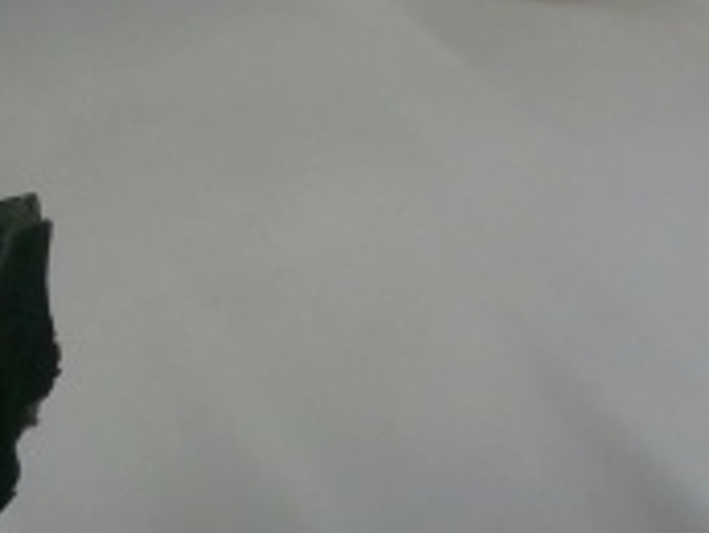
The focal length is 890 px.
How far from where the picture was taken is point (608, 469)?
0.209m

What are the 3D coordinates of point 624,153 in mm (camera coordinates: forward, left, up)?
(281, -85, 36)

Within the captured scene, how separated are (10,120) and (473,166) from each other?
0.148 meters

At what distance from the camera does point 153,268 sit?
0.241 meters

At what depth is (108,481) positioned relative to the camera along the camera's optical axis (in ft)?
0.657

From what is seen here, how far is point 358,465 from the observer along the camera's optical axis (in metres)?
0.206

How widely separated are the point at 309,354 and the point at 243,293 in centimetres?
2.6

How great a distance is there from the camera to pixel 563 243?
254mm

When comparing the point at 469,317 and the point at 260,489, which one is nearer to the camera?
the point at 260,489

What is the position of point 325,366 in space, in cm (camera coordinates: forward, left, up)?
(22.3, 0.7, -2.5)

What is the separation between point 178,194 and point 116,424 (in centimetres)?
7.7

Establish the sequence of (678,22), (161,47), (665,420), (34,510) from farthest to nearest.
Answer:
1. (678,22)
2. (161,47)
3. (665,420)
4. (34,510)

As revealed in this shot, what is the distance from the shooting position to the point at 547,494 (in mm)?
204

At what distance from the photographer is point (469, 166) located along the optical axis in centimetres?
27.4

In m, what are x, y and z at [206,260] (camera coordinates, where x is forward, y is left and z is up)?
(0.244, 0.041, 0.002)

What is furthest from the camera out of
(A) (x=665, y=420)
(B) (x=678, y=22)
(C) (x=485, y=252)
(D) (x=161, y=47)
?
(B) (x=678, y=22)

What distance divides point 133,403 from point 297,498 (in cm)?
4.6

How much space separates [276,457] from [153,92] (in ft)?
0.463

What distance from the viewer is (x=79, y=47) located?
30.6cm

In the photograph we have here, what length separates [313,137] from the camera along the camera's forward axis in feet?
0.917

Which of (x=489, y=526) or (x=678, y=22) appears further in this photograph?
(x=678, y=22)

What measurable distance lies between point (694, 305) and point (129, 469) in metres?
0.151

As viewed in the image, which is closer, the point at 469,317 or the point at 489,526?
the point at 489,526
